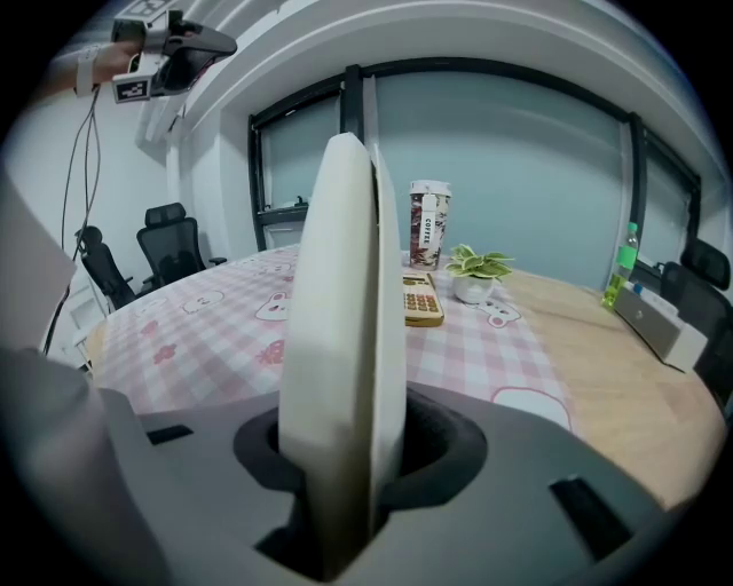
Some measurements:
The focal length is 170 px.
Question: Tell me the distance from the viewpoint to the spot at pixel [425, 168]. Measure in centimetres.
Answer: 75.7 cm

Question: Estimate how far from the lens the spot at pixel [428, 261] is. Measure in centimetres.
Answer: 35.9 cm

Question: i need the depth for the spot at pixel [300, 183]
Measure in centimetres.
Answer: 106.8 cm

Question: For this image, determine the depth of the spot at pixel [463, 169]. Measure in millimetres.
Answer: 683 mm

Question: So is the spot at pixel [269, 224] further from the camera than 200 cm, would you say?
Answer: no

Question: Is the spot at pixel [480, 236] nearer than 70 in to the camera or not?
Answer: yes

